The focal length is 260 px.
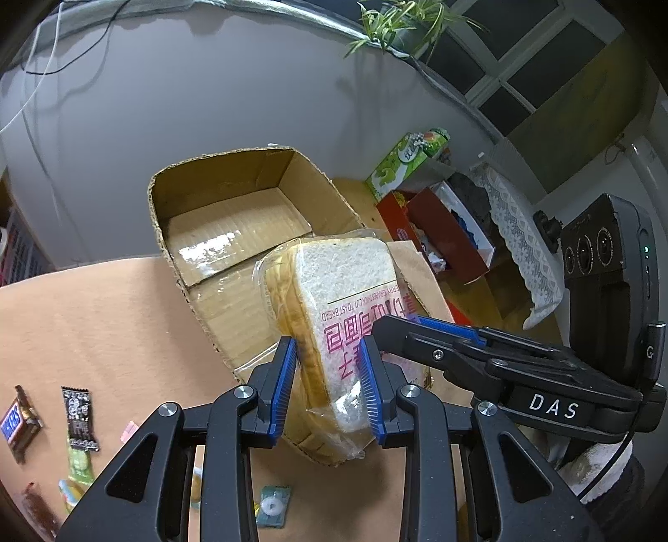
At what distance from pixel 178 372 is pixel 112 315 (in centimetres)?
7.5

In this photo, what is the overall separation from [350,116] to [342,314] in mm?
618

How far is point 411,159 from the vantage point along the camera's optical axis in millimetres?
686

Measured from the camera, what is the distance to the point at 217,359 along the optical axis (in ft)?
0.615

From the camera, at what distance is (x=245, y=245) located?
0.239 meters

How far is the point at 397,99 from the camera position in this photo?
1.753 ft

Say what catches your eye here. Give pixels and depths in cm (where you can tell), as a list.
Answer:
- open cardboard box (234, 217): 24.7 cm
- green carton (405, 163): 70.7 cm
- green packet (79, 463)
- red open box (442, 233): 69.5 cm
- small teal sweet wrapper (274, 506)
- plant (400, 21)

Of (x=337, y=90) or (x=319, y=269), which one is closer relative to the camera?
(x=319, y=269)

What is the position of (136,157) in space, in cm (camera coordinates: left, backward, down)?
(43.3, -40.9, -26.9)

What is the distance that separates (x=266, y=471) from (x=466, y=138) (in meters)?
1.058

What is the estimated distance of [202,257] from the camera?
211mm

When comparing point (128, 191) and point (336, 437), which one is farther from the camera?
point (128, 191)

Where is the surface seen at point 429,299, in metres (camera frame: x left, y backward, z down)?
(-0.140, -0.339, 0.030)

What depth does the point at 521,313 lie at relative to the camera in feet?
3.593

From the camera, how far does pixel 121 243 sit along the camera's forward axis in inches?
24.32

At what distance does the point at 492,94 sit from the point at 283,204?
6.902 feet

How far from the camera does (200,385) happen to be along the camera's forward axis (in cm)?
17.1

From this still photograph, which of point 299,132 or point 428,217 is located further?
point 428,217
